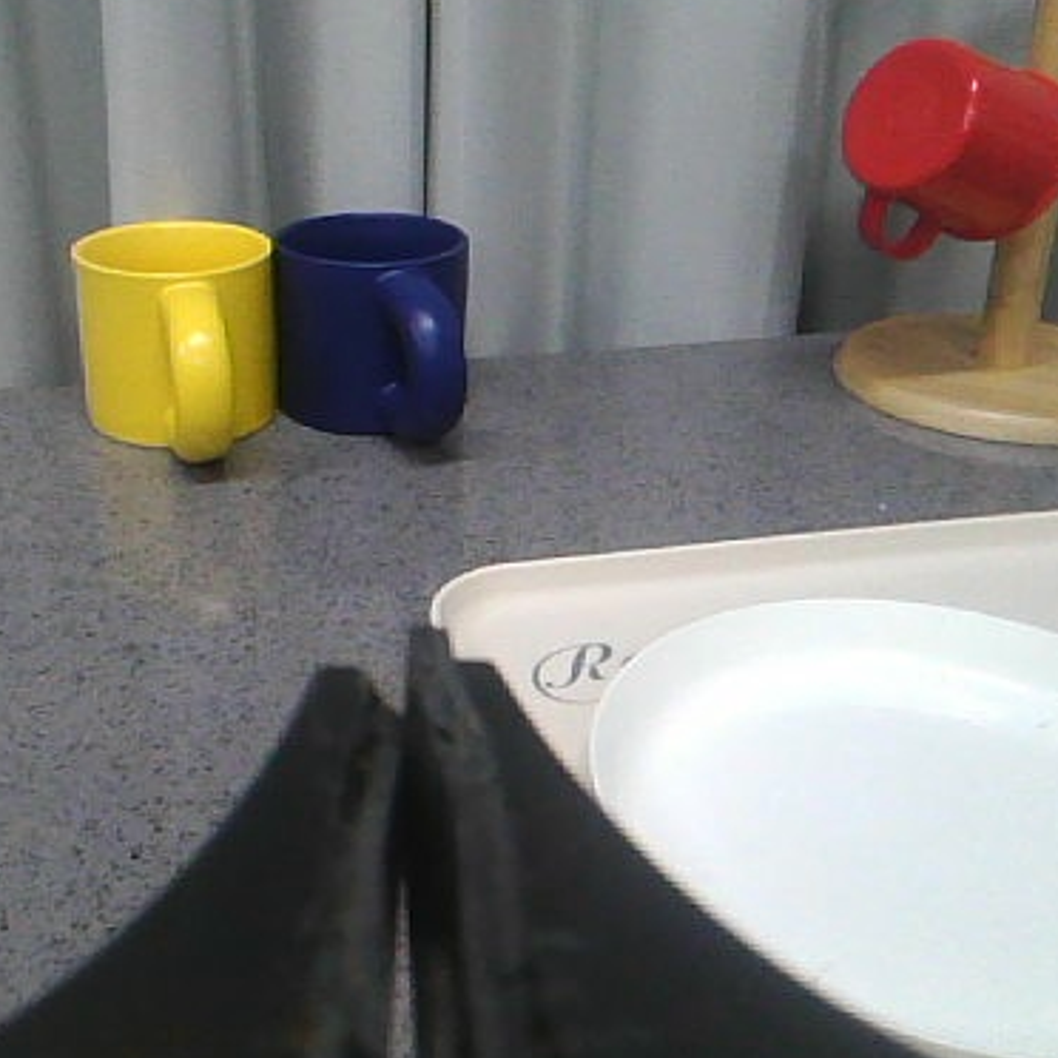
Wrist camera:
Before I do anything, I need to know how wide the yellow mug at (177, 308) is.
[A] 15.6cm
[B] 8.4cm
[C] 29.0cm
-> B
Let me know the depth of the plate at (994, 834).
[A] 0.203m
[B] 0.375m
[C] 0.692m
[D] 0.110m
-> B
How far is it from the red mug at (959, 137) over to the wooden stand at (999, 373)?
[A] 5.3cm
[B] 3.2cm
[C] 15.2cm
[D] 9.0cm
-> C
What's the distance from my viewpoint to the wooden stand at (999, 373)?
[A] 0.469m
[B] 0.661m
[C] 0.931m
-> B
